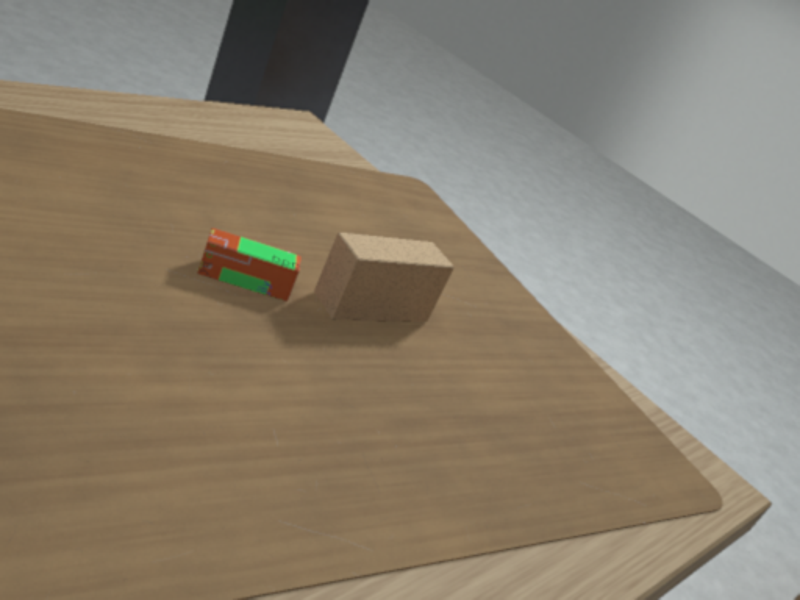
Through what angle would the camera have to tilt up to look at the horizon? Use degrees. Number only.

27

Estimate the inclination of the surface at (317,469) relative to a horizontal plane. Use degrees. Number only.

0

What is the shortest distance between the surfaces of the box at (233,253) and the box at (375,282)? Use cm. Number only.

1.6

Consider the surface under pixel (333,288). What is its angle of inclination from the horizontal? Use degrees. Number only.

90

